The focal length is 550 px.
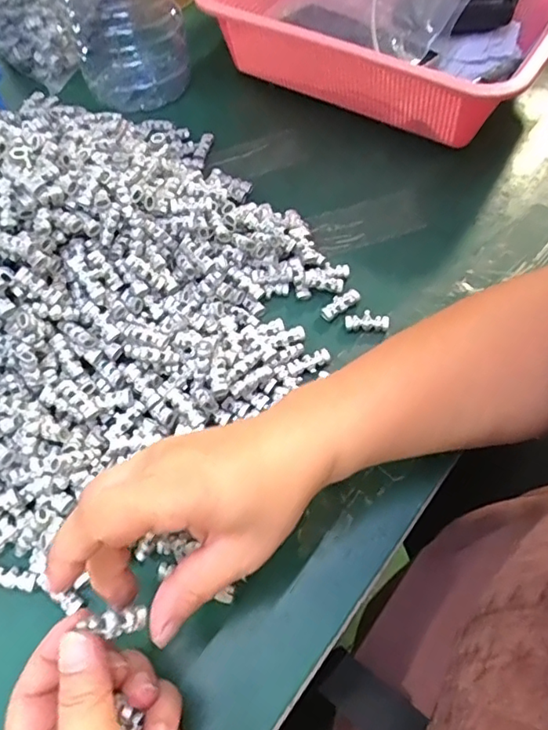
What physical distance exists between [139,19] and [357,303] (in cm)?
34.5

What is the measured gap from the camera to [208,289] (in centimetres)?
38.2

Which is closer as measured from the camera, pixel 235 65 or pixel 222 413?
pixel 222 413

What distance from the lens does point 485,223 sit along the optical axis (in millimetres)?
429

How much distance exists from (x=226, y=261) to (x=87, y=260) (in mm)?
97

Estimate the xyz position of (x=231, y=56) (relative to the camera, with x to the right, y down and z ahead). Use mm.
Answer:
(-41, -301, 515)

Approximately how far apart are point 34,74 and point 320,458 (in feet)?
1.654

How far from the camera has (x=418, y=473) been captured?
0.341 meters

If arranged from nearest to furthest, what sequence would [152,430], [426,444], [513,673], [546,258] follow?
[513,673] < [426,444] < [152,430] < [546,258]

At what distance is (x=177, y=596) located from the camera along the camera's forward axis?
0.819ft

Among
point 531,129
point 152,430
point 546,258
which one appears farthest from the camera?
point 531,129

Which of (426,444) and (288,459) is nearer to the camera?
(288,459)

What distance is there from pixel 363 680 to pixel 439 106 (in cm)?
39.9

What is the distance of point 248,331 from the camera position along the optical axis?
375 mm

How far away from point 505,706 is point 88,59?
1.796 ft

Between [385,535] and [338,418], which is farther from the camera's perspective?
[385,535]

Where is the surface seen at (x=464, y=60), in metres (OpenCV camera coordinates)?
(0.177, -0.283, 0.495)

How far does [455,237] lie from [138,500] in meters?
0.318

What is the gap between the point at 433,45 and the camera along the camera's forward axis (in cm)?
49.2

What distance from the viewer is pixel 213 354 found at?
35.8 centimetres

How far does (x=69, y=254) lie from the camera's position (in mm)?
379

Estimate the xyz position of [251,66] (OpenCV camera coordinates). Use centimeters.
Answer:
(-2.2, -28.4, 50.3)

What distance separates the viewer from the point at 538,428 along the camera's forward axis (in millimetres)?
307
